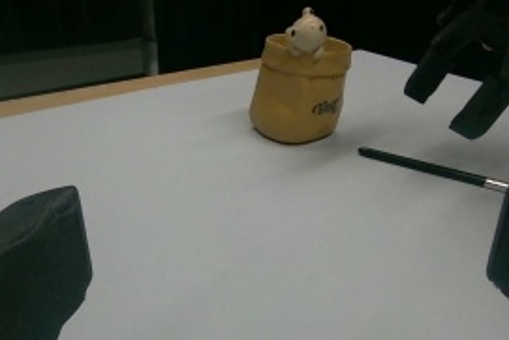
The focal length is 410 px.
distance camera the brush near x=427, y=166 33.9cm.
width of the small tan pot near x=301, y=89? 7.5cm.
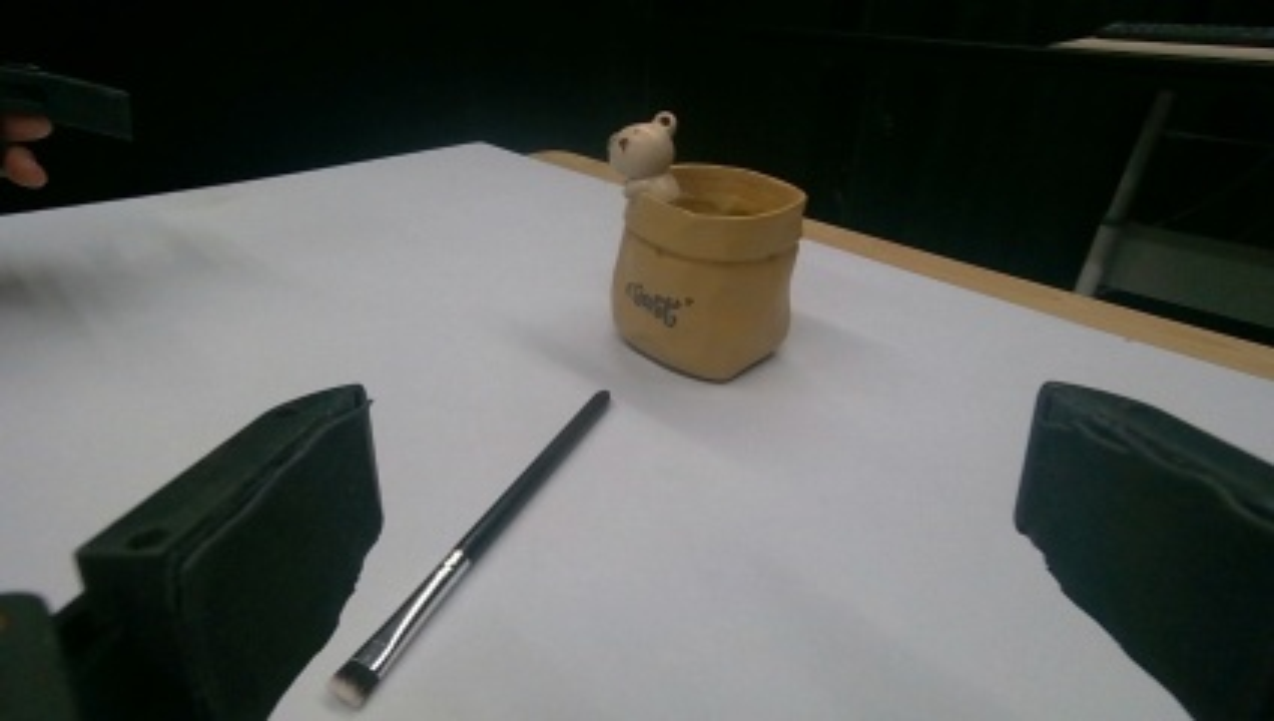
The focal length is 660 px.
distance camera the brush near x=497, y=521 21.1cm.
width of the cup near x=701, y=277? 7.6cm.
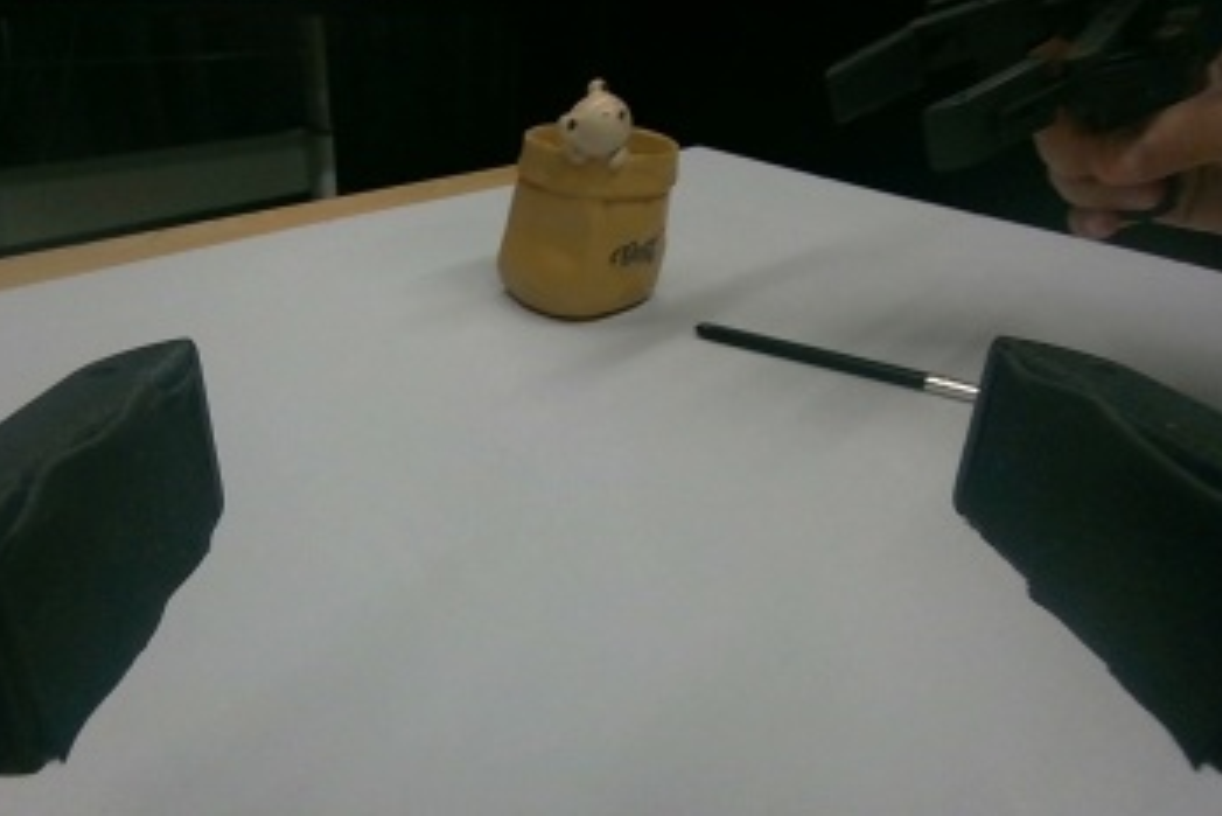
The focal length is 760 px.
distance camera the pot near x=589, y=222 34.6cm.
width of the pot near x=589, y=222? 7.4cm.
